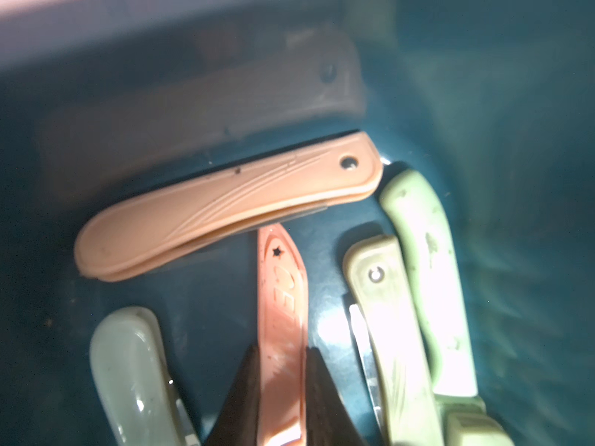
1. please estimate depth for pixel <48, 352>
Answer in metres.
around 0.080 metres
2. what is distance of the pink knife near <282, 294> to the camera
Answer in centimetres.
around 8.8 centimetres
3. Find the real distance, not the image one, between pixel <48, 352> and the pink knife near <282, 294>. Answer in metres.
around 0.083 metres
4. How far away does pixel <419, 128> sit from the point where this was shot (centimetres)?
around 8.4 centimetres
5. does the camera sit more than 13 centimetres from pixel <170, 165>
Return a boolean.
false
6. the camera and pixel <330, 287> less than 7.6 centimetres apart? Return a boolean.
false
